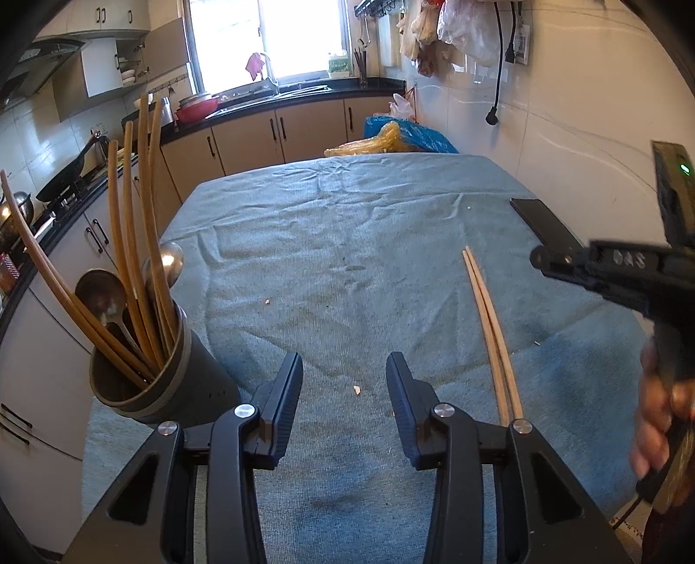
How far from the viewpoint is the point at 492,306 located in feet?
0.781

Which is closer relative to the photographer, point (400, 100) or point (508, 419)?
point (508, 419)

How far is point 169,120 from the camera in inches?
41.77

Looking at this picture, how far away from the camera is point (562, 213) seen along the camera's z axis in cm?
43.1

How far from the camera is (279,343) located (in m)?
0.233

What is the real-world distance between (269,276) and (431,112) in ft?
3.610

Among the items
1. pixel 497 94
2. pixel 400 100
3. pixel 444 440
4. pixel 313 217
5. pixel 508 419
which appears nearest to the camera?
pixel 444 440

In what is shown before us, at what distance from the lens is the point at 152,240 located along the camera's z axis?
119 mm

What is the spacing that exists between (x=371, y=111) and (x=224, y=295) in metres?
1.377

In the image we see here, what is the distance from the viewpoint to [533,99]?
388 mm

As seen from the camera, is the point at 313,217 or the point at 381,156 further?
the point at 381,156

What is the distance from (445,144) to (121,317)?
99.5 centimetres

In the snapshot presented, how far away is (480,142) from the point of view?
68.1cm

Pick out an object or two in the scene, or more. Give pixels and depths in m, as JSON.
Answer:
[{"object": "phone", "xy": [542, 226], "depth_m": 0.327}, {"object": "grey holder", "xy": [173, 382], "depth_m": 0.114}]

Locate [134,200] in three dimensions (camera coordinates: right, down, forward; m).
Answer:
(-1.031, -0.441, 0.950)

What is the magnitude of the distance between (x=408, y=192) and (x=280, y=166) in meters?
0.293

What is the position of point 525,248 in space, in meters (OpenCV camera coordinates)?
(0.249, -0.058, 0.305)

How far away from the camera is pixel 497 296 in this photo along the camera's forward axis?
25.2 cm
